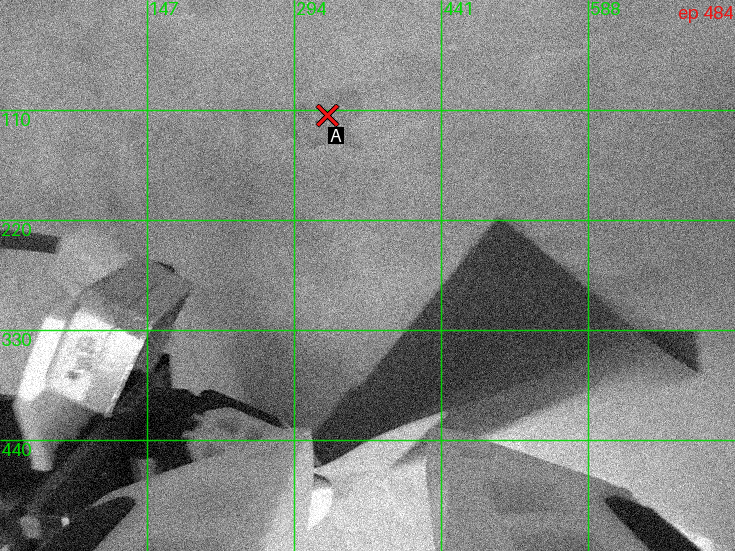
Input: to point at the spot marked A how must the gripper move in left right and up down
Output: Left by 1.8 centimetres; up by 5.0 centimetres.
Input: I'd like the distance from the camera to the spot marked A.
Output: 20.9 centimetres.
